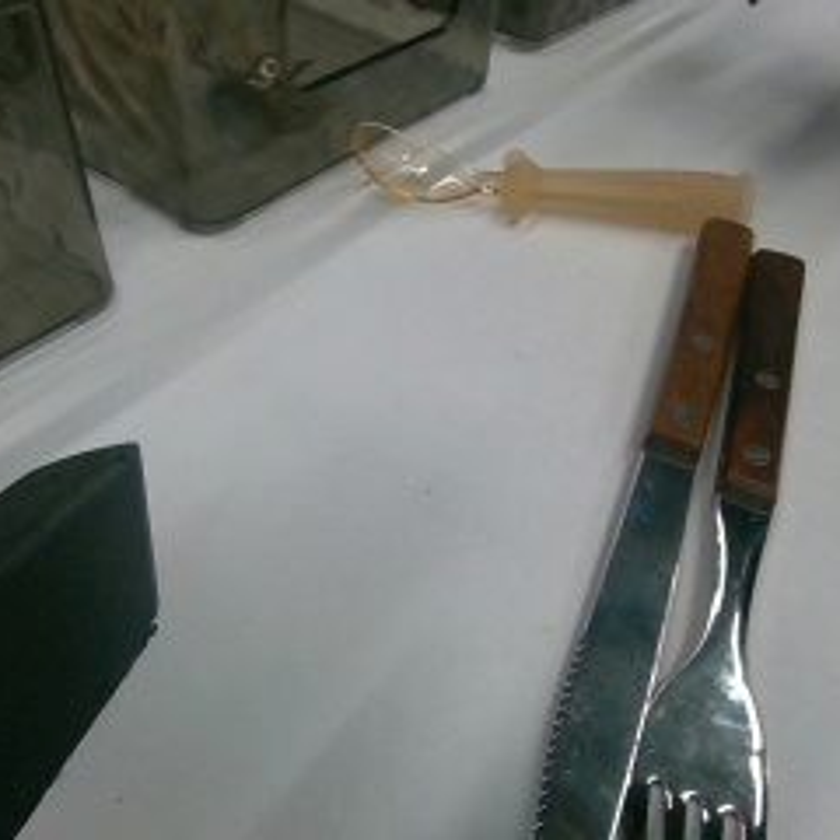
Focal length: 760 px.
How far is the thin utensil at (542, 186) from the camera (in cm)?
24.8
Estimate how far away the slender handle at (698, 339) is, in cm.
18.7
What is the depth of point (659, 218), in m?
0.243
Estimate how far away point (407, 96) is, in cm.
26.2
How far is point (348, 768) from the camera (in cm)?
13.0
